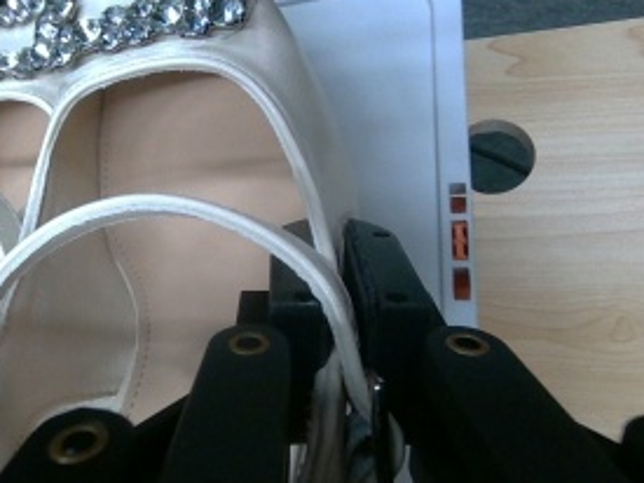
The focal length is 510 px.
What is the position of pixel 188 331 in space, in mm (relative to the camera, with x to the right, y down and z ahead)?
(-45, 30, 168)

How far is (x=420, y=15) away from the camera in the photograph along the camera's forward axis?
18.1 cm

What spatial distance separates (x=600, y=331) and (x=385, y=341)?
0.265 m

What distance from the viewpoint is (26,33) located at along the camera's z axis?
167 mm

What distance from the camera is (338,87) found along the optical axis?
0.184 m

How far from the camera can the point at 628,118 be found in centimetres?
32.1

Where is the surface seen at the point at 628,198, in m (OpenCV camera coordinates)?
(0.177, -0.025, 0.311)

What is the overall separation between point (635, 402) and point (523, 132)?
0.549ft

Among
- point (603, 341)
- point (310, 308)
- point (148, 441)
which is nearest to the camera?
point (148, 441)

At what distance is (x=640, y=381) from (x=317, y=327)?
27.5 cm

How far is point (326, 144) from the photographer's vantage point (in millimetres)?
135

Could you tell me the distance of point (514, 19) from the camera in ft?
3.247

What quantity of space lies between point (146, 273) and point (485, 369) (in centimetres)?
12.8

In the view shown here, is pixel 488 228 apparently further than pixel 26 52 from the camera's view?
Yes

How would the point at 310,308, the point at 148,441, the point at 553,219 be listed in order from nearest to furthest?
the point at 148,441, the point at 310,308, the point at 553,219

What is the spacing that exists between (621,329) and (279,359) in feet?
0.937

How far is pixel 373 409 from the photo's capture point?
0.267 feet

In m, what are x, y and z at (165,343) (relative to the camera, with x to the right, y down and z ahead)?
(-0.053, 0.035, 0.168)

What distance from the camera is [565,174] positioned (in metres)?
0.322

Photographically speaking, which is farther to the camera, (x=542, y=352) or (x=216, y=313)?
(x=542, y=352)

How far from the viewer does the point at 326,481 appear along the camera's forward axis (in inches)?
2.98

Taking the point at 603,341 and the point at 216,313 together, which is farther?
the point at 603,341

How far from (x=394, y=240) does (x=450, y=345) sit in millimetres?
35
